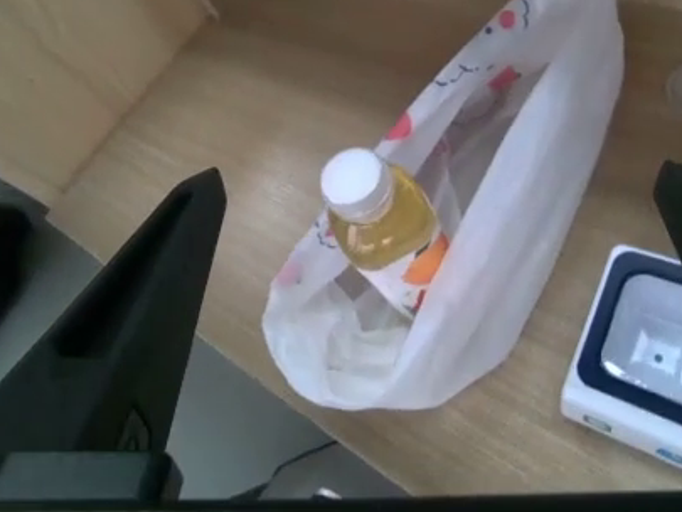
distant one of the shopping bag, the bottle: shopping bag
the bottle width estimate (centimetres): 6
